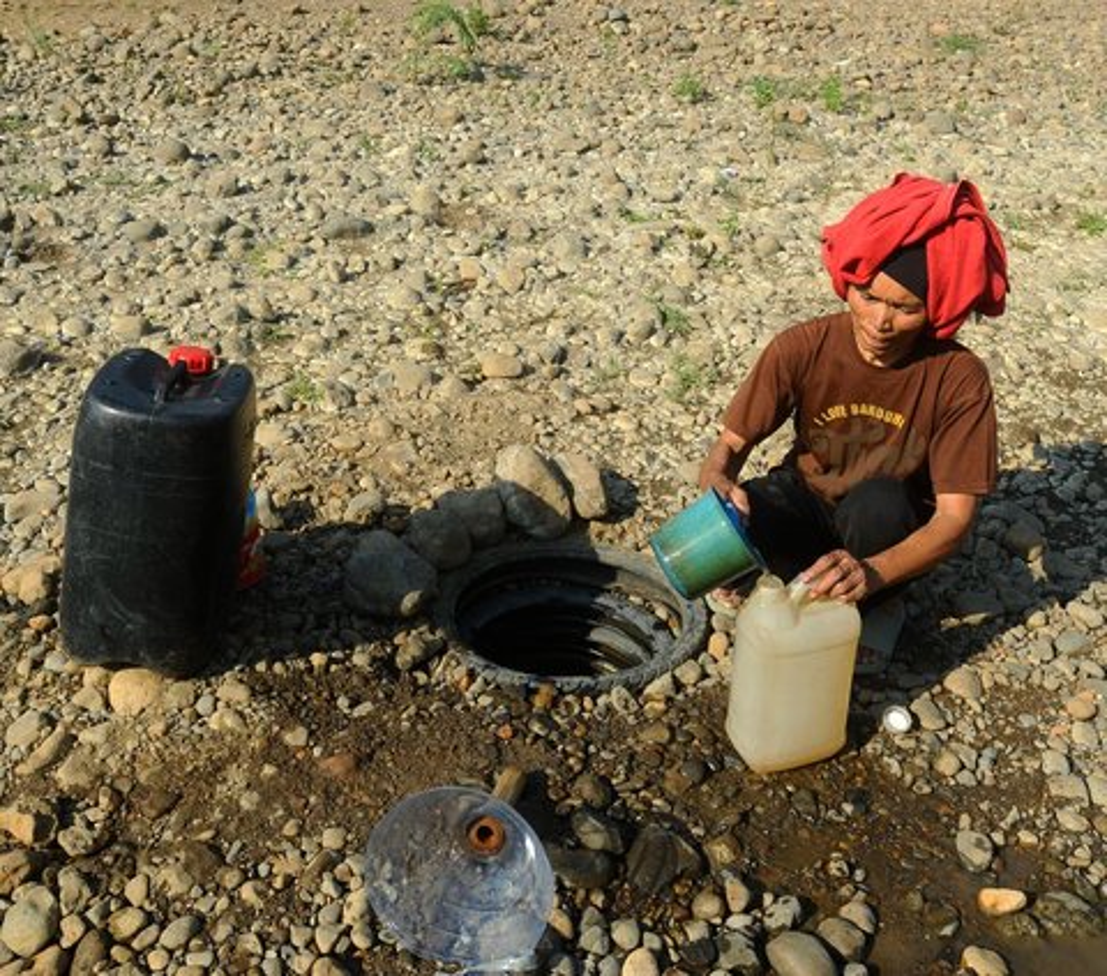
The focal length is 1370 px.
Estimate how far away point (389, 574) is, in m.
3.57
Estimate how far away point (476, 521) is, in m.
3.91
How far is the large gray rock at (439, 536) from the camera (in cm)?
380.1
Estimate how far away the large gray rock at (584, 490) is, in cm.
400.4
